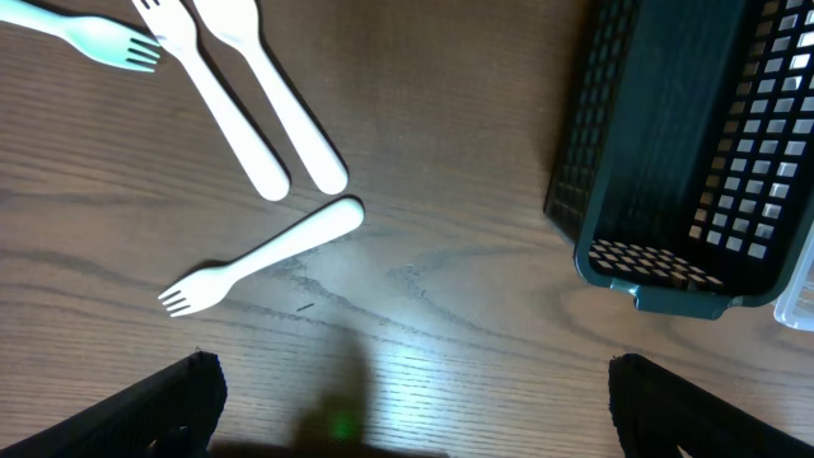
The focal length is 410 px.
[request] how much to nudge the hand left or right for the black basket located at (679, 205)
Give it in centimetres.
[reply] About 19.9cm right, I think.
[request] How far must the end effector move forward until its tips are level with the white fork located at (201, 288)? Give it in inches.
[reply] Approx. 6.8in.
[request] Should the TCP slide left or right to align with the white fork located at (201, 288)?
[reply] left
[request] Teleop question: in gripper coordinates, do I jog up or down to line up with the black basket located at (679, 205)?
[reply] Shift down.
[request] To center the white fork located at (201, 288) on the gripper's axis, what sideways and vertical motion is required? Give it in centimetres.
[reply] The gripper should go 14.7cm left and 9.3cm down.
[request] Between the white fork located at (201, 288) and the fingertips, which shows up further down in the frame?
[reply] The fingertips are further down in the frame.
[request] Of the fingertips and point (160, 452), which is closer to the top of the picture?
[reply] The fingertips are closer to the top edge than point (160, 452).
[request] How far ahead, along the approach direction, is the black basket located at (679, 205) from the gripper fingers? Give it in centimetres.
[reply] I'd say 20.9cm.
